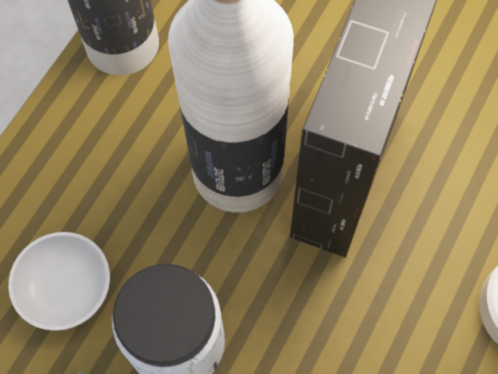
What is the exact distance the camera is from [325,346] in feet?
2.36

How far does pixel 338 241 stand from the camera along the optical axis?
0.71 meters

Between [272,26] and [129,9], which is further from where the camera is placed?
[129,9]

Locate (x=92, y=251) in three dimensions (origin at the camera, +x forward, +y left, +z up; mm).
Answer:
(736, 142, -59)

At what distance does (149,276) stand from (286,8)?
1.193 ft

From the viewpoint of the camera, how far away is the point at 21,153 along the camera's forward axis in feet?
2.60

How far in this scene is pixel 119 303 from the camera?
618 millimetres

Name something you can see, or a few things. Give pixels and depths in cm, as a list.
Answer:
- bowl [59,281]: 73.9 cm

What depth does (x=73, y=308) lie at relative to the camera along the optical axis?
729mm

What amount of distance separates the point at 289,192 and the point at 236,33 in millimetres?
277

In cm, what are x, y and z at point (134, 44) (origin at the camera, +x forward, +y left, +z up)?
(78.3, 11.1, 13.8)

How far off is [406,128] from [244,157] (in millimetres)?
220

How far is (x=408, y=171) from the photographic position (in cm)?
78.1

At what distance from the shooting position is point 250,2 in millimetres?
517

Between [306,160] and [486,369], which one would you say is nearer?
[306,160]

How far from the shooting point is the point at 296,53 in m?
0.83

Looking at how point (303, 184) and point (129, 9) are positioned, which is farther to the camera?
point (129, 9)

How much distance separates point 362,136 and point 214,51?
11.4cm
